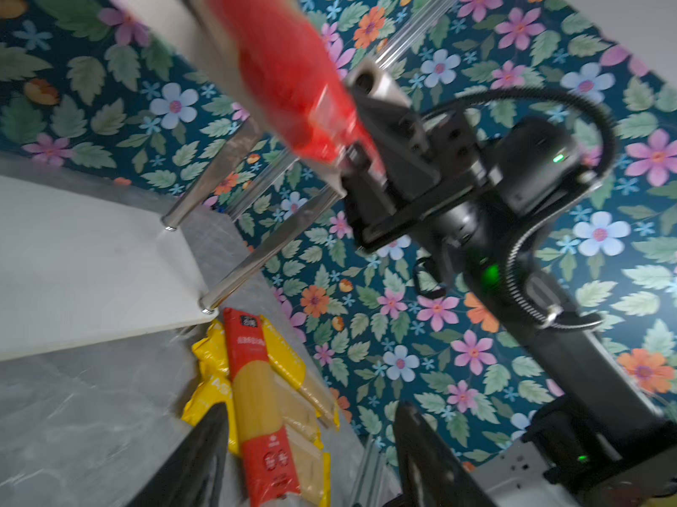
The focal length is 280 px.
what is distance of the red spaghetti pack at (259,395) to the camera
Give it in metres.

0.446

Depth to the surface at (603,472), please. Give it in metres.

0.325

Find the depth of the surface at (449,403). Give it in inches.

28.3

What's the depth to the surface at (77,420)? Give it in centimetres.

27.1

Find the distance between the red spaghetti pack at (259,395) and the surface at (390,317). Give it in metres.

0.417

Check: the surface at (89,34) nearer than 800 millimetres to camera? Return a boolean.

True

